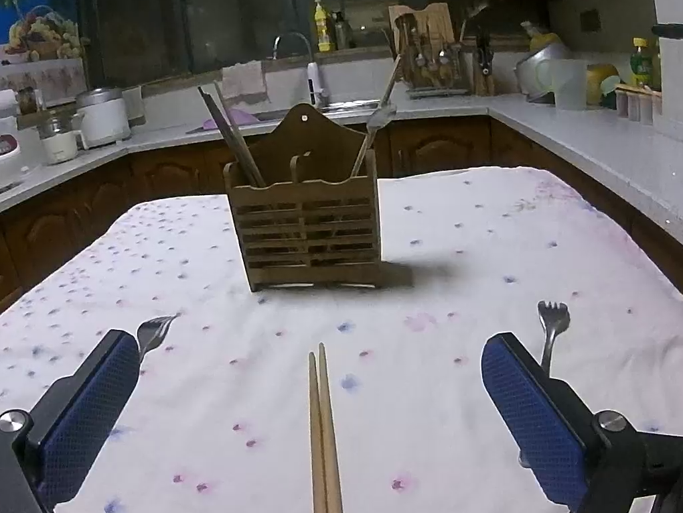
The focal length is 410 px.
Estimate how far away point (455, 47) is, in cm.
154.3
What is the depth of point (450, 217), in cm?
54.6
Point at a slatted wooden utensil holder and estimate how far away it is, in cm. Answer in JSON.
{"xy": [312, 227], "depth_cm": 40.4}
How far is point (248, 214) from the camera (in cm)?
41.1
